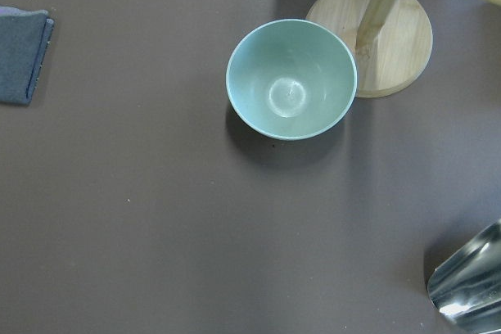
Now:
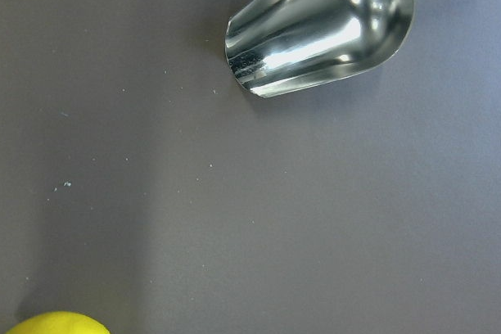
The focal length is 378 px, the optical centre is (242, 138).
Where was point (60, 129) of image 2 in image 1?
out of view
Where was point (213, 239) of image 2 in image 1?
out of view
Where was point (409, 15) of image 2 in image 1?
out of view
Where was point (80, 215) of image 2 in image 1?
out of view
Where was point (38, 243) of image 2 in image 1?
out of view
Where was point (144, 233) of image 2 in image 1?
out of view
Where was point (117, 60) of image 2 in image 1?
[338, 301]
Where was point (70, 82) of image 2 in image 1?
[303, 322]
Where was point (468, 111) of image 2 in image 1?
out of view
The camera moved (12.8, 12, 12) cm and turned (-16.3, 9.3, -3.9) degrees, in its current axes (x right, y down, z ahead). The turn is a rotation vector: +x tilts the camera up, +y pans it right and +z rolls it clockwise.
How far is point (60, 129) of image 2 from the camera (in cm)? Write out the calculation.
In image 1: out of view, so can't triangulate
Depth by eye: about 31.3 cm
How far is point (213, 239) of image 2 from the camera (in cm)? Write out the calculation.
In image 1: out of view, so can't triangulate
Depth by eye: about 32.9 cm
